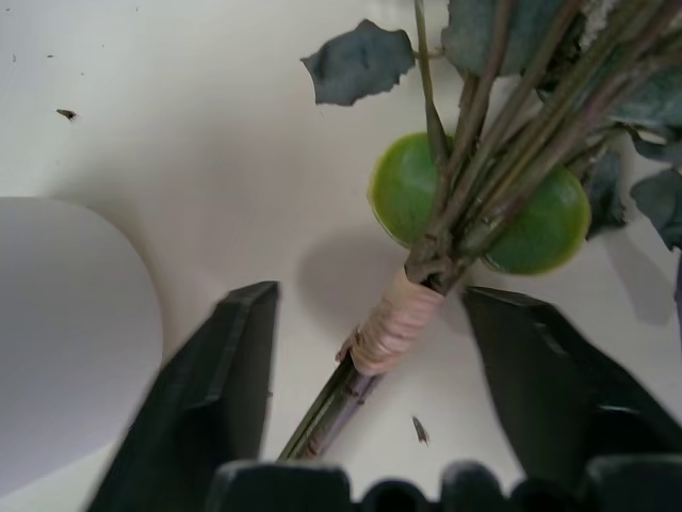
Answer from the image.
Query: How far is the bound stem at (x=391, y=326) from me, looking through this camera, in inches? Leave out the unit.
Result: 3.8
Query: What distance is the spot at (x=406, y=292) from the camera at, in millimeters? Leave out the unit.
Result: 94
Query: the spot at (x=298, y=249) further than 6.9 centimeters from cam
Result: yes
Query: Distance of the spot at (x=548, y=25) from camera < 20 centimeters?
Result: yes
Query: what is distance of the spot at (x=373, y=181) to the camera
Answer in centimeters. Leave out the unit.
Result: 10.3
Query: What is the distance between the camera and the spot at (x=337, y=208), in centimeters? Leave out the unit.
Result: 11.8
